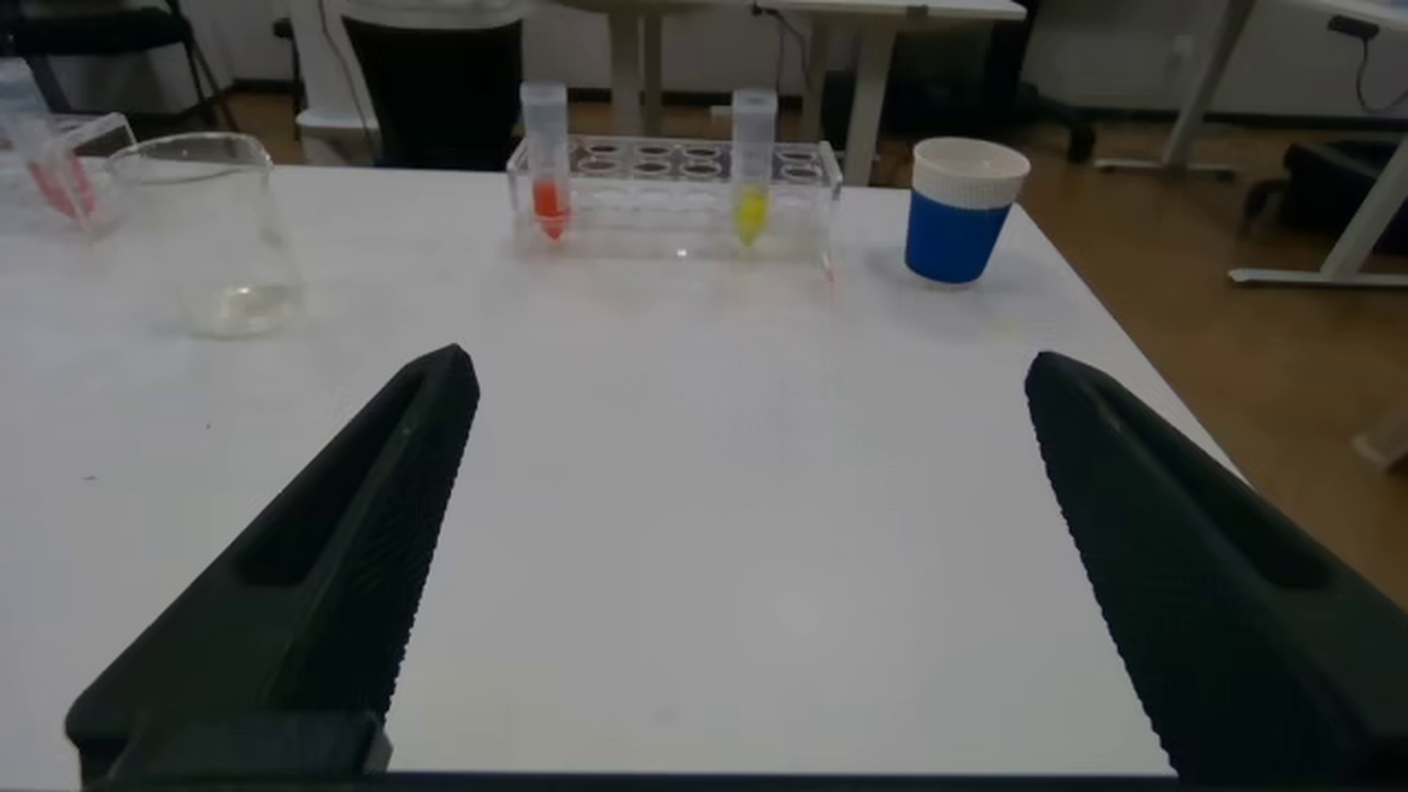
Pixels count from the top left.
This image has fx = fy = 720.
### Tell me the width of the blue-and-white paper cup @ (955,240) in the real world. I need it in m.
0.063 meters

### Estimate the distance between the camera and the blue-and-white paper cup @ (955,240). I need it in m.
0.501 meters

### Report the longest visible dimension of the blue-and-white paper cup @ (955,240). I need it in m.
0.104 meters

